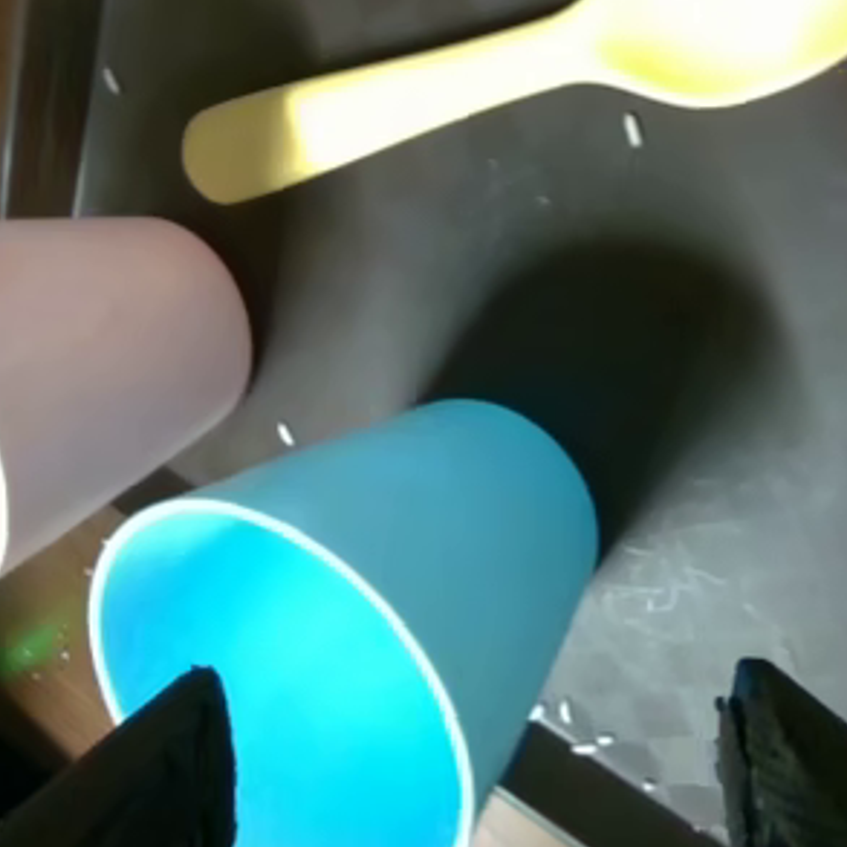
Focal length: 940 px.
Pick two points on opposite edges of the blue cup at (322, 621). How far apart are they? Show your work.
Real size ≈ 7.4 cm
Opposite edges: (118, 533), (530, 711)
Size in the image = sqrt((530 - 118)^2 + (711 - 533)^2) = 449 px
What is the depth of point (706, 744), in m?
0.214
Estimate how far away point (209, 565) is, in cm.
18.1
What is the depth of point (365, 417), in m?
0.230
